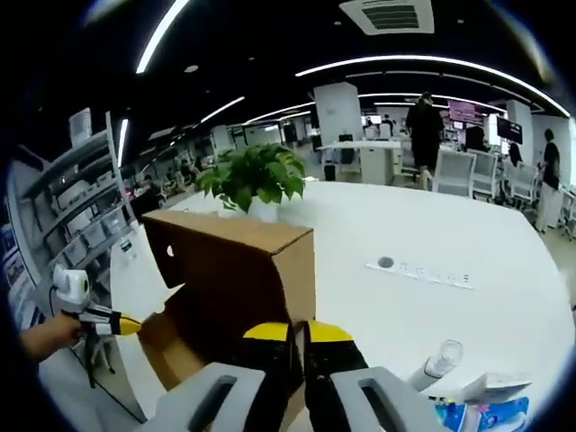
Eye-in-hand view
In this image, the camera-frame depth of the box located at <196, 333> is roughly 0.31 meters.
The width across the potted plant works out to 0.29 meters.
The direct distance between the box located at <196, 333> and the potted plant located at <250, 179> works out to 0.44 meters.
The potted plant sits 0.55 meters from the camera.
